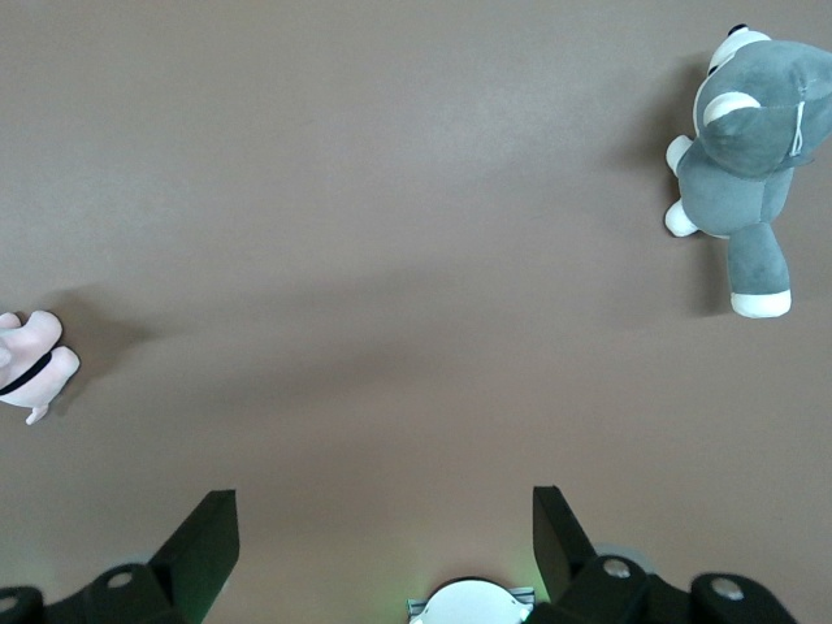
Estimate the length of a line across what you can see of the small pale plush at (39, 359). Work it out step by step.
True size ≈ 14.3 cm
Opposite edges: (39, 311), (39, 419)
Size in the image = 419 − 311 = 108 px
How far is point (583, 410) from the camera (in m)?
0.645
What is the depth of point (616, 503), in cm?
67.4
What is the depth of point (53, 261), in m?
0.630
